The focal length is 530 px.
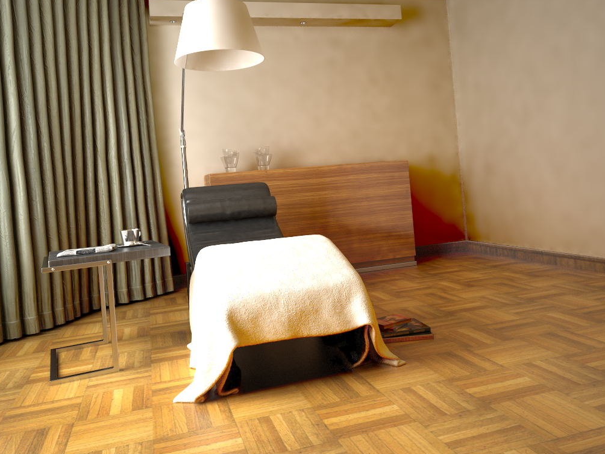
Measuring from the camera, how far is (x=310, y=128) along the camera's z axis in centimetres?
468

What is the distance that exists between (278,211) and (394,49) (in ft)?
6.53

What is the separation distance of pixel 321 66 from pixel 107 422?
11.8 ft

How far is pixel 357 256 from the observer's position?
4.39 m

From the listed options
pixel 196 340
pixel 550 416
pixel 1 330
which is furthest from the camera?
pixel 1 330

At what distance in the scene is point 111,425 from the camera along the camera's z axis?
1.86m

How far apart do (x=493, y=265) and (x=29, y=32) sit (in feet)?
12.1

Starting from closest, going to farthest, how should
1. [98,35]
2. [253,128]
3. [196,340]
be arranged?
[196,340], [98,35], [253,128]

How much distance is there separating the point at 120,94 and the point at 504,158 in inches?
124

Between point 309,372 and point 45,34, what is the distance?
8.78ft

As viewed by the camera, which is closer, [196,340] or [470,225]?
[196,340]

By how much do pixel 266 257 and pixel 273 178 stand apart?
1.95 metres

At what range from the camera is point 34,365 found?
2.61 metres

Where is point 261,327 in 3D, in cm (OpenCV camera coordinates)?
(-15, 37, 201)

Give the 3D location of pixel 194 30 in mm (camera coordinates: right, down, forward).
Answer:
(-510, -924, 2435)

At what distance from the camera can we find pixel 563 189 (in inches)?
154

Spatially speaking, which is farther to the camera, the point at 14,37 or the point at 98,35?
the point at 98,35

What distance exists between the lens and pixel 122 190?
3876mm

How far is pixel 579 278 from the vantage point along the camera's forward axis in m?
3.54

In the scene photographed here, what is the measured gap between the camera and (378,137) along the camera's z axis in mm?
4868

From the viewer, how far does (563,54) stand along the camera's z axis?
3724 millimetres

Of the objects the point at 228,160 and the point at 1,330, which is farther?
the point at 228,160

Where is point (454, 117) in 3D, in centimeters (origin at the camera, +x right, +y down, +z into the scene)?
(147, -106, 508)
